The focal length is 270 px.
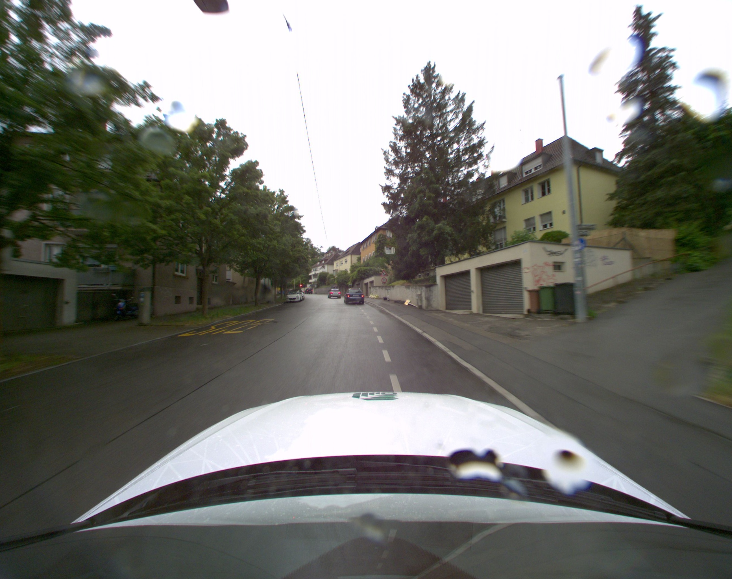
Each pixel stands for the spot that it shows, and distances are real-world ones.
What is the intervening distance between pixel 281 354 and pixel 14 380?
5248 millimetres

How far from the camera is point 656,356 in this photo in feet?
15.9

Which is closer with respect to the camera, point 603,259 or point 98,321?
point 603,259

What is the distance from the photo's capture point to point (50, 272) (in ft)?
38.0

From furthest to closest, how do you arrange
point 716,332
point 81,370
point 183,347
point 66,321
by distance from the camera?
point 66,321 > point 183,347 > point 81,370 > point 716,332

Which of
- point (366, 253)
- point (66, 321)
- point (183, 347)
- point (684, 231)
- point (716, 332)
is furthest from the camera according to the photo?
point (366, 253)

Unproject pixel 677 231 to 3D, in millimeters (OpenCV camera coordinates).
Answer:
(14932, -2700, 13361)

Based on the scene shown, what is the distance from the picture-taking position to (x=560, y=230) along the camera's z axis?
22076 millimetres

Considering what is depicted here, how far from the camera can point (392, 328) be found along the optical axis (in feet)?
34.2

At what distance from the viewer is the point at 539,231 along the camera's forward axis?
2373 cm

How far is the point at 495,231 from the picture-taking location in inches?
1117

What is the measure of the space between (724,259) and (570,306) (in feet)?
40.9

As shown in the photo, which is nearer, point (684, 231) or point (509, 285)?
point (509, 285)

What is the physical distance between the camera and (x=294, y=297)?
32671 millimetres

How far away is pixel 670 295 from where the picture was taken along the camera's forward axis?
8.93 m

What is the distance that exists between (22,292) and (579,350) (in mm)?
18888

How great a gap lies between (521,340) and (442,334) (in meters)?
2.26

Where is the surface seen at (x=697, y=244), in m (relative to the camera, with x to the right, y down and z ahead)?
(15.48, -2.03, 13.00)

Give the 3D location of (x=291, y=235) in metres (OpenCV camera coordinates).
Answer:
(-7.44, -4.83, 25.44)

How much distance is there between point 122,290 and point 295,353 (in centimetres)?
1537

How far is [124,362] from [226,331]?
4431 millimetres

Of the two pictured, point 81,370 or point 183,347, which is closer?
point 81,370

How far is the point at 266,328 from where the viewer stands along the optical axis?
10.6 meters
